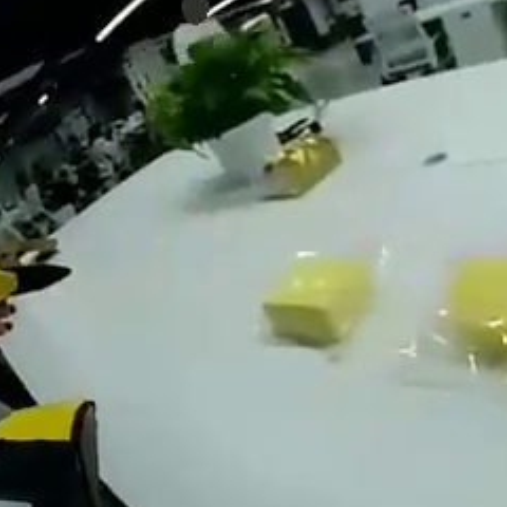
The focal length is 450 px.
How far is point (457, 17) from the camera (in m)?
2.980
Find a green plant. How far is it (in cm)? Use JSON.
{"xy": [237, 79], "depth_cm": 88.7}
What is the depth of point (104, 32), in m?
5.112
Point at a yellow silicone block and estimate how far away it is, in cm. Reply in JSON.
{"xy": [317, 303], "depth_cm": 39.7}
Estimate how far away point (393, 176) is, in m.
0.693
